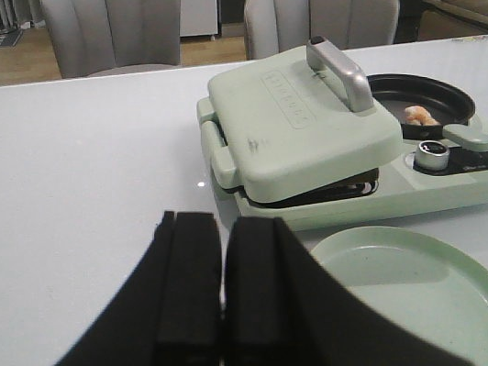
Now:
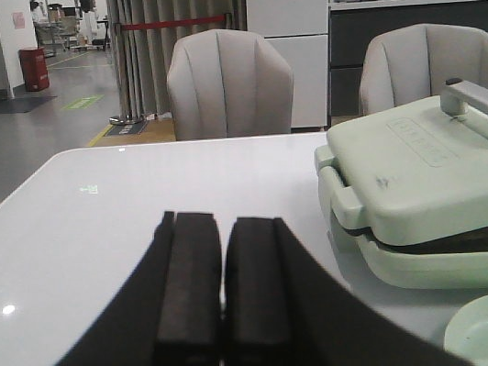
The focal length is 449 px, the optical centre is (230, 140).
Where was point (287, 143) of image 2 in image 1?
[174, 80]
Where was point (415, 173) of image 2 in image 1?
[280, 136]
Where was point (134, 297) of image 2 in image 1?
on the gripper
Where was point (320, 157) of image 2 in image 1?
[202, 111]
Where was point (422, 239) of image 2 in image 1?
[285, 196]
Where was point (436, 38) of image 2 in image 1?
out of view
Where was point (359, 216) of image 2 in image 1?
[233, 177]
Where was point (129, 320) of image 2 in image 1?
on the gripper
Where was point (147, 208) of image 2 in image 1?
[31, 165]
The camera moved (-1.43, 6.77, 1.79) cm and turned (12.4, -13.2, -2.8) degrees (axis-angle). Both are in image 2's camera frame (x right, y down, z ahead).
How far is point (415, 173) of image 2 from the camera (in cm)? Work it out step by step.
In image 1: (280, 136)
Lens distortion: small
With the camera's turn undone = (280, 136) rotated by (-12.4, 13.2, 2.8) degrees = (390, 243)
Parallax in y = 243 - 173 = 70 px
Pixels from centre = 243 - 140 = 103 px
Depth = (focal length * move down - pixels from centre * move ahead) / parallax = (449 * 6.77 - 103 * 1.79) / 70 = (3039.73 - 184.37) / 70 = 2855.36 / 70 = 40.8 cm
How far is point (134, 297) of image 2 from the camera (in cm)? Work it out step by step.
In image 1: it moves with the camera, so can't triangulate
Depth by eye ~ 7.8 cm
